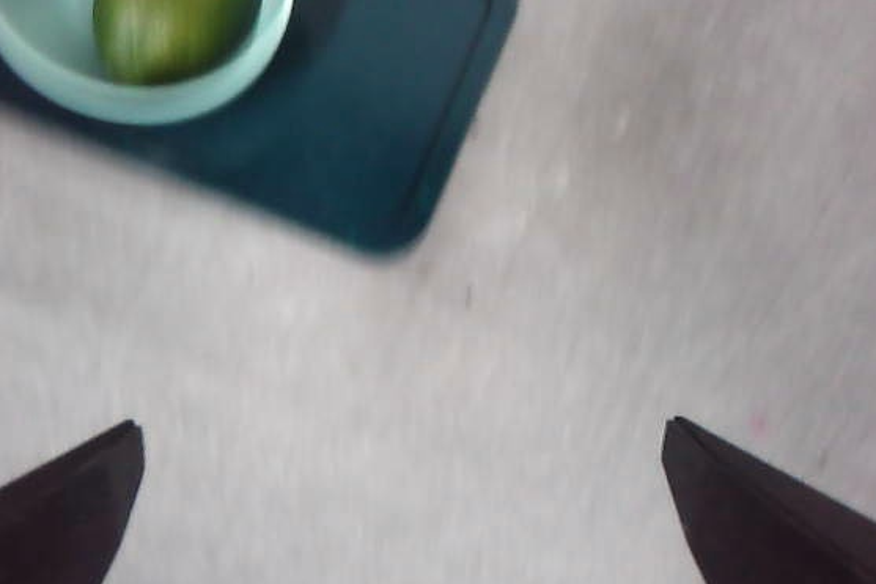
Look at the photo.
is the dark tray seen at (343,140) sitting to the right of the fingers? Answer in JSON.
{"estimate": false}

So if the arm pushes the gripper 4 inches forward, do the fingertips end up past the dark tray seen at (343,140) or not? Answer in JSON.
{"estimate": false}

